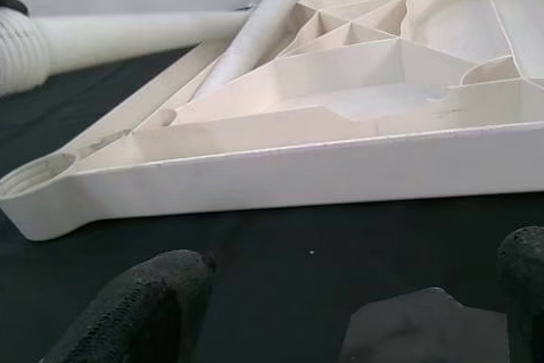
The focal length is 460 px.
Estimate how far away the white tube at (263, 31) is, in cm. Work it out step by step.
Physical size ~ 2.9 cm
Endpoints: (248, 21), (276, 40)
Size in pixels = sqrt((276 - 248)**2 + (40 - 21)**2) = 34 px
Depth = focal length * physical size / size in pixels = 460 * 2.9 / 34 = 39.2 cm
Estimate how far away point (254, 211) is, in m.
0.237
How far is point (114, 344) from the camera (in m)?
0.064
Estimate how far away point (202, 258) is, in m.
0.095
